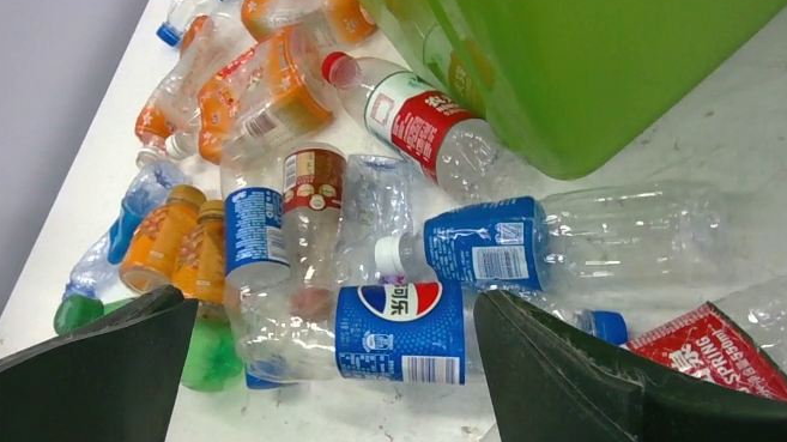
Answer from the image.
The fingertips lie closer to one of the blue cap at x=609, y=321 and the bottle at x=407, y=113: the blue cap.
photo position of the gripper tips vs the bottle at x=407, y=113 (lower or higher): Lower.
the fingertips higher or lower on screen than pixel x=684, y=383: Higher.
